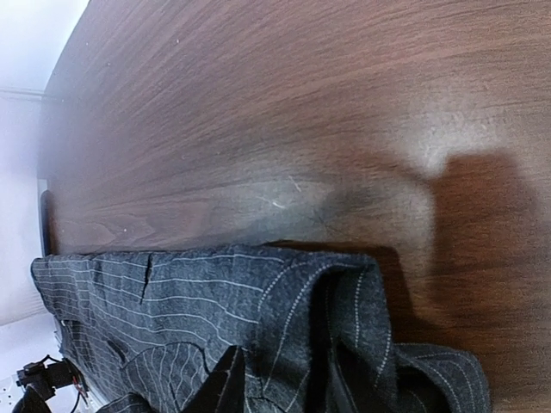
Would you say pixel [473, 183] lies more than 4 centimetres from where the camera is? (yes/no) Yes
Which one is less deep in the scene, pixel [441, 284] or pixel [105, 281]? Pixel [441, 284] is closest.
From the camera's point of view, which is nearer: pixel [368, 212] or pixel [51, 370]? Closer: pixel [368, 212]
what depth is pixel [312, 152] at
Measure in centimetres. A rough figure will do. 12 centimetres.
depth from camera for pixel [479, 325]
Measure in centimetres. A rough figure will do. That's 8 centimetres.
